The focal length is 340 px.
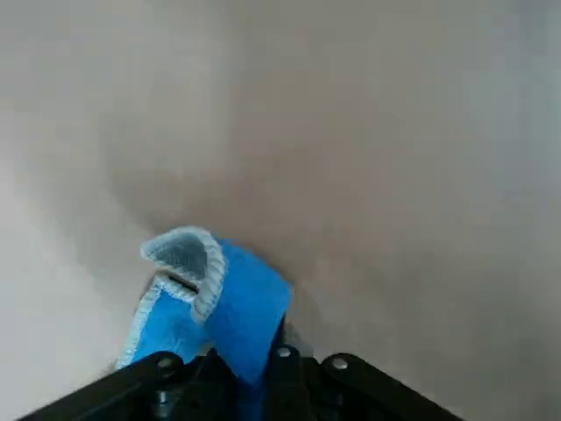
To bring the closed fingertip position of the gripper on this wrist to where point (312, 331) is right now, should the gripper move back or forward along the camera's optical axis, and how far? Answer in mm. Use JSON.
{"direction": "forward", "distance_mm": 23}

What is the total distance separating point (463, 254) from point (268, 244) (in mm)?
98

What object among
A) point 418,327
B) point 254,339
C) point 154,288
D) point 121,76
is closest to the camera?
point 254,339

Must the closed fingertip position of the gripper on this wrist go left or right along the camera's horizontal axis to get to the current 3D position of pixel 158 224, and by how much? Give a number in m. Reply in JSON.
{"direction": "left", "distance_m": 0.048}

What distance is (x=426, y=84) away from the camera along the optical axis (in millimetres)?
143

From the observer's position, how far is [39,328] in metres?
0.17

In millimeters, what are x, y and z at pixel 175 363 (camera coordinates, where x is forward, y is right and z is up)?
(105, -33, -46)

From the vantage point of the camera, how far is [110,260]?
15.9cm

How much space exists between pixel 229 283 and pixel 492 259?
0.452 feet

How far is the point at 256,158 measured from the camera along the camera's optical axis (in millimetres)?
148

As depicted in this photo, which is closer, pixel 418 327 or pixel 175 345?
pixel 175 345

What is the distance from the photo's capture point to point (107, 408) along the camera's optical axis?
0.09m

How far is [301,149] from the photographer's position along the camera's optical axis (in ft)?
0.49

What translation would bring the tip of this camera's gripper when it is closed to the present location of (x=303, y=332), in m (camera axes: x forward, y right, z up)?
(0.023, 0.020, -0.011)

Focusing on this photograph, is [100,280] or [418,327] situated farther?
[418,327]

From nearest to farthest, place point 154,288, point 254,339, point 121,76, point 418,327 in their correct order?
point 254,339 < point 121,76 < point 154,288 < point 418,327

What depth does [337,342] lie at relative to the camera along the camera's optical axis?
0.18 m

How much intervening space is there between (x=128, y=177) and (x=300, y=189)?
2.97 inches

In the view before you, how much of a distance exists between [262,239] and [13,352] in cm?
14.0

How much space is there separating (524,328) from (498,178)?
3.61 inches

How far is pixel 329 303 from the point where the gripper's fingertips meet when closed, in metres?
0.04

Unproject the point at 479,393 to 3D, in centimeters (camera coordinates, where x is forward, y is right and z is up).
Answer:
(20.1, 11.8, -10.6)

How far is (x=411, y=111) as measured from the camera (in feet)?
0.48

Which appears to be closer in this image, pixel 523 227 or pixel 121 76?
pixel 121 76

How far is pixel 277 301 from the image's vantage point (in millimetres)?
123

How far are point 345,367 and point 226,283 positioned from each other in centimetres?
4.5

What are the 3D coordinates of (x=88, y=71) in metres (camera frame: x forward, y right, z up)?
(0.133, -0.076, 0.057)
